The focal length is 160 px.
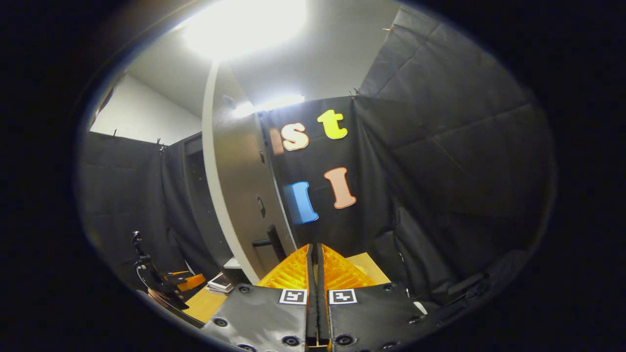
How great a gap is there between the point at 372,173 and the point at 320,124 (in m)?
0.538

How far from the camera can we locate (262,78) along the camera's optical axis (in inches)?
68.34

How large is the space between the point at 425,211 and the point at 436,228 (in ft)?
0.410

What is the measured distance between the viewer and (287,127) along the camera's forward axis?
99.9 cm

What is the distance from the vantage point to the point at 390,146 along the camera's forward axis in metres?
0.817

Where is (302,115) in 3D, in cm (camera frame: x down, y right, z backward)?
(-52.7, -7.8, -104.4)

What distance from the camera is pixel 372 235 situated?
39.79 inches

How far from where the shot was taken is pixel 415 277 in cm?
70.4

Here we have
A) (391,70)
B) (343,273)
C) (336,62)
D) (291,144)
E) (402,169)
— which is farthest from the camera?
(336,62)

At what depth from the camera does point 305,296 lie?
0.054m

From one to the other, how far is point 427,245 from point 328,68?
2557mm

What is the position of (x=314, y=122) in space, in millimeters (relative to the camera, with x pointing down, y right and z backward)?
(-466, 7, -1052)

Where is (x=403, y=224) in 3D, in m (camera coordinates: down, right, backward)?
(0.333, 0.590, -0.868)

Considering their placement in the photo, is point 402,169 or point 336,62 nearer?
point 402,169

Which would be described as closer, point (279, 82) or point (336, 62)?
point (336, 62)

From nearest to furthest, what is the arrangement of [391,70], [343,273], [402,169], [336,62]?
[343,273] < [391,70] < [402,169] < [336,62]

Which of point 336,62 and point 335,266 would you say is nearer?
point 335,266

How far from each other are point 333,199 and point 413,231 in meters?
0.588

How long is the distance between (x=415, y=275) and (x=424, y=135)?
101.5 centimetres

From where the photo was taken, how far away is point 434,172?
0.508 meters

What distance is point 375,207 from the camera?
1017 mm

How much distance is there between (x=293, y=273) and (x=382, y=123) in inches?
37.80

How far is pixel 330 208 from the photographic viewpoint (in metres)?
0.999
